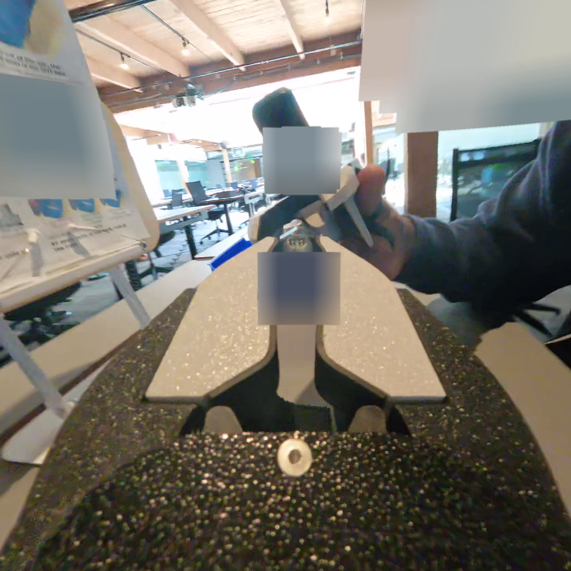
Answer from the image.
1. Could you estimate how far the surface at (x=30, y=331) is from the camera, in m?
1.988 metres
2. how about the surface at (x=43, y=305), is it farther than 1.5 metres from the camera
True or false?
True
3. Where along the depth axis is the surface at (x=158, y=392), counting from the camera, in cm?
6.6 centimetres
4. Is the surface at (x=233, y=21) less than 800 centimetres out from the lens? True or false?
True
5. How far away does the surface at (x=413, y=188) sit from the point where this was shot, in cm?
173.4 centimetres
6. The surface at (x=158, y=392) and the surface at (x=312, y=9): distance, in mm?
5988 millimetres
